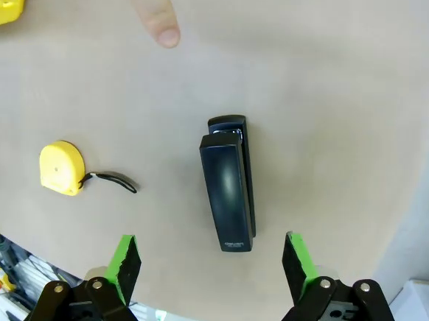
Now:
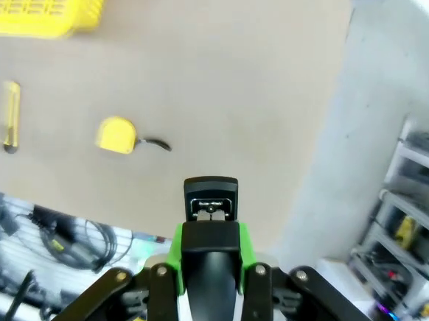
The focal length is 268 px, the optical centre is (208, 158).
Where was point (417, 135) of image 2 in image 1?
out of view
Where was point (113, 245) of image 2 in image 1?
hidden
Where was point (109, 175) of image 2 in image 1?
[68, 221]
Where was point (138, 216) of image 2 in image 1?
hidden
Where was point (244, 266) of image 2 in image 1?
on the gripper
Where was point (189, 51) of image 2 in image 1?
[141, 7]
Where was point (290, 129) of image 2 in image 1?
[370, 147]
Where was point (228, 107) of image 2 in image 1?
[229, 106]
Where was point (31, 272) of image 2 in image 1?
hidden
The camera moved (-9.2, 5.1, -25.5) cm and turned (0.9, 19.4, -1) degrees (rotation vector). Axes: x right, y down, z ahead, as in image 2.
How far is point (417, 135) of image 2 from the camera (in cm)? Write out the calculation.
In image 1: out of view, so can't triangulate
Depth by eye ~ 146.4 cm
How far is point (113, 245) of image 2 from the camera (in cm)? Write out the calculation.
In image 1: hidden, so can't triangulate
Depth by eye ~ 69.3 cm
